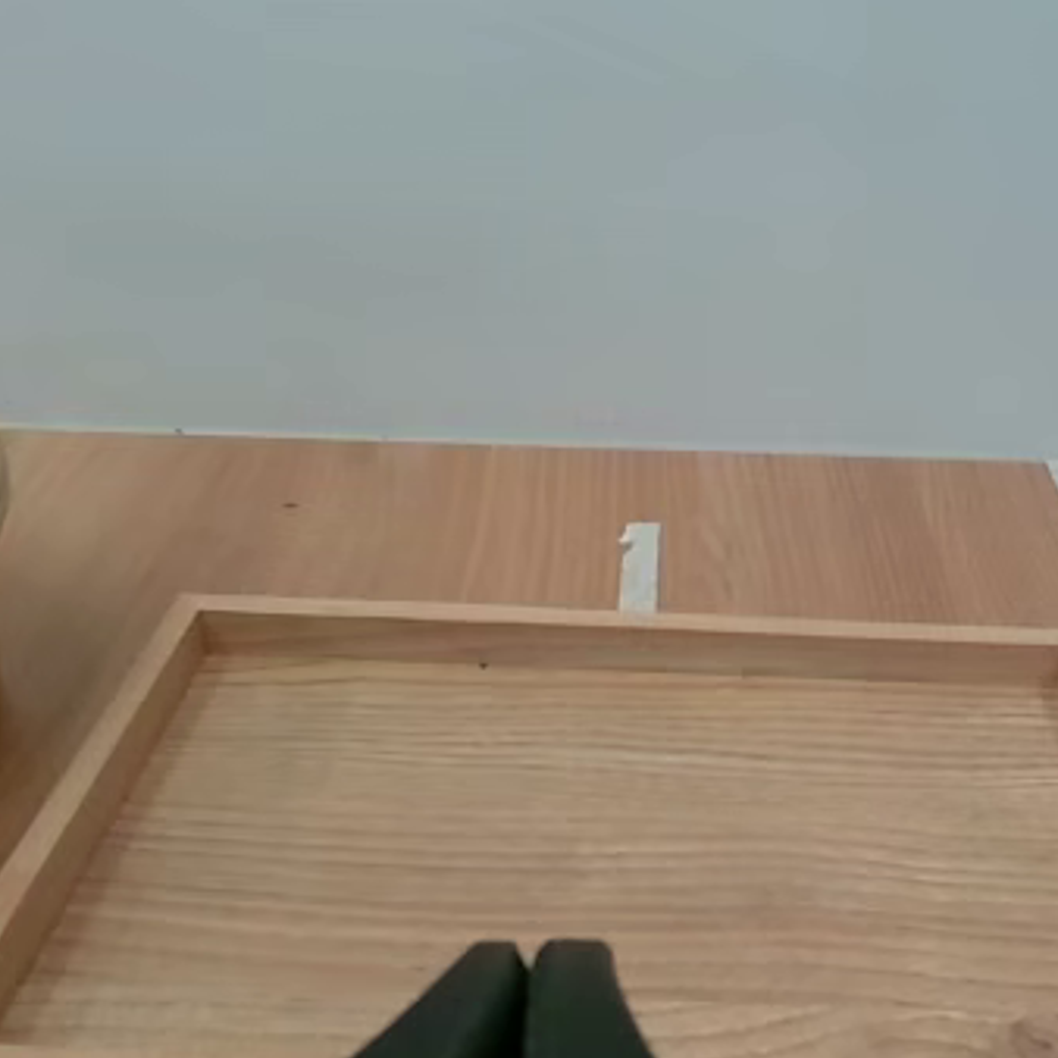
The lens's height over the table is twenty-two centimetres.
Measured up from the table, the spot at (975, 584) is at zero centimetres.
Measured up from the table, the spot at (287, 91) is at thirteen centimetres.
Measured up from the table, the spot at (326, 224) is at eight centimetres.
